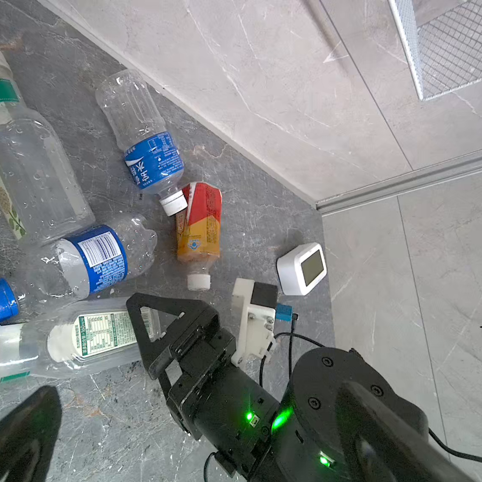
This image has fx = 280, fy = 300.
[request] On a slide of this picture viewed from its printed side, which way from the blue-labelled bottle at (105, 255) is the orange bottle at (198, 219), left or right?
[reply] right
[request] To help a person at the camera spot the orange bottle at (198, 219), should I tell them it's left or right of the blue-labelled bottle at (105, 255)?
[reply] right
